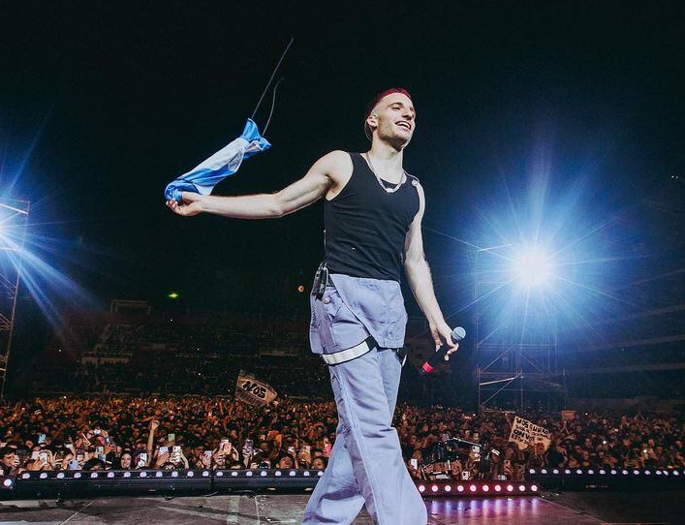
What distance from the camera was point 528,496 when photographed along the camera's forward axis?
440 cm

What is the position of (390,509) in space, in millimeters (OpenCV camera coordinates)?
(218, 1091, 2079)

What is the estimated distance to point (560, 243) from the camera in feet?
94.3

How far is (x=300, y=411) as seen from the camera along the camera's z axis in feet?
43.9

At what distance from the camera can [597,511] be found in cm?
378

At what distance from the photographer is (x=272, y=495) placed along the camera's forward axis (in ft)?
14.4

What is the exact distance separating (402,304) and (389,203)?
0.53 m

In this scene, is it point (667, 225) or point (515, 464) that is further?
point (667, 225)

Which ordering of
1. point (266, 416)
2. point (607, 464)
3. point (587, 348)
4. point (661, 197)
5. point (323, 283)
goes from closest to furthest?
point (323, 283)
point (607, 464)
point (266, 416)
point (661, 197)
point (587, 348)

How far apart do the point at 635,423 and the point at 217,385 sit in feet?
78.6

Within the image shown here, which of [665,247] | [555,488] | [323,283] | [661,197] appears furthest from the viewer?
[665,247]

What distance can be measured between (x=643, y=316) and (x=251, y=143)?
3655cm

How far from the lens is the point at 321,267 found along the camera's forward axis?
96.9 inches

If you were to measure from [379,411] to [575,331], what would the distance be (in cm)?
4204

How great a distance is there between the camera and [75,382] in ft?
95.8

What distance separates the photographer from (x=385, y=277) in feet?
8.09

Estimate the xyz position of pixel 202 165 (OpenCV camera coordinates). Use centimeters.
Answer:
(-67, -47, 249)

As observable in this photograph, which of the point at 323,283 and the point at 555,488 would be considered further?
the point at 555,488

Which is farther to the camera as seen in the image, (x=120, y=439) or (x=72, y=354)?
(x=72, y=354)

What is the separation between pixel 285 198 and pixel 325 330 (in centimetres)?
69

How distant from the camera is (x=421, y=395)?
28.2m

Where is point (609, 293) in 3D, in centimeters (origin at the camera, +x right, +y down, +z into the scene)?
(2055, 243, 3535)

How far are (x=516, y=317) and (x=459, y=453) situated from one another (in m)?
18.3
